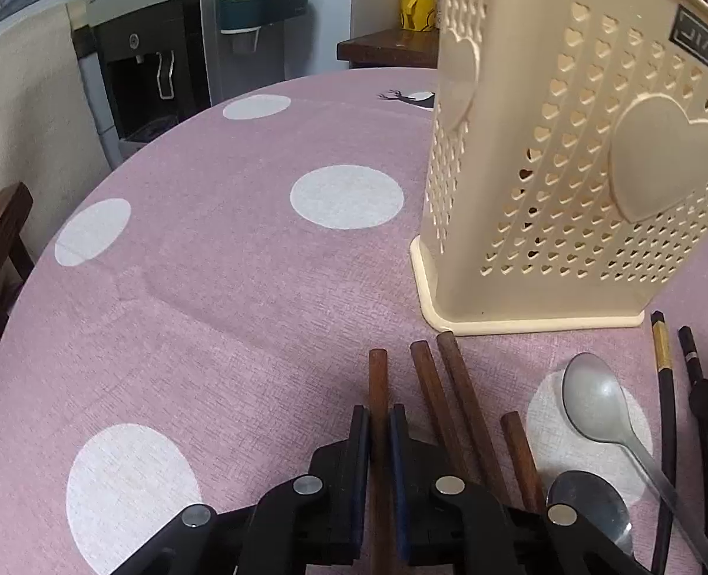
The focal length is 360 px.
Taking depth into account, the spot at (489, 277) and the spot at (93, 145) are 90.8 cm apart.
Looking at the spot at (513, 102) and the spot at (489, 277), the one further back is the spot at (489, 277).
The distance from the camera to the spot at (441, 288) is 14.2 cm.
As far as I can tell, the spot at (305, 221) is 20.1 cm from the camera.
The camera is separated from the spot at (556, 407) by 12.7 cm.
The segment joining the spot at (222, 271) and the spot at (556, 407) has a length of 16.9 cm.
